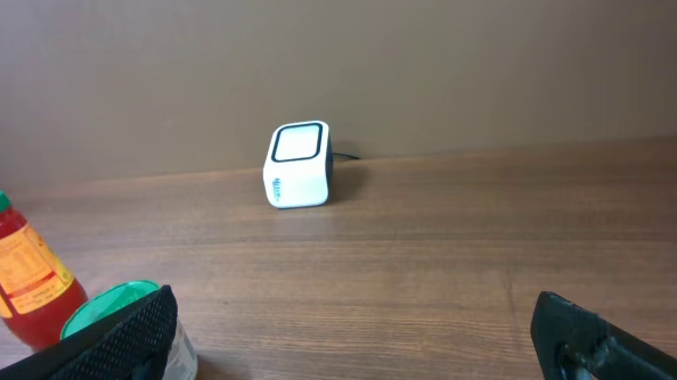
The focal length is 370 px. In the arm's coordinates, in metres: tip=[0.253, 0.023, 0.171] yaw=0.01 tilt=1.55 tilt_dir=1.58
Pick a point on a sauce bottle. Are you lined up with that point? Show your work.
Sauce bottle: pixel (40, 295)
Spot straight below the gripper: below the image
Error right in the image: about -0.305 m
Error up in the image: about 0.177 m
Image right, in the arm's axes = (cos(yaw), sin(yaw)) = (cos(0.01), sin(0.01)) = (1.000, 0.010)
Image up, in the arm's axes = (-sin(yaw), cos(yaw)) = (-0.010, 1.000)
Move = error right * image right + error up * image up = -0.305 * (1.000, 0.010) + 0.177 * (-0.010, 1.000) = (-0.307, 0.174) m
New position = tip + move = (0.253, 0.023) + (-0.307, 0.174) = (-0.054, 0.197) m
Distance to move = sqrt((-0.307)^2 + 0.174^2) = 0.353 m
Lined up (within 0.02 m)? 0.353 >= 0.02, so no
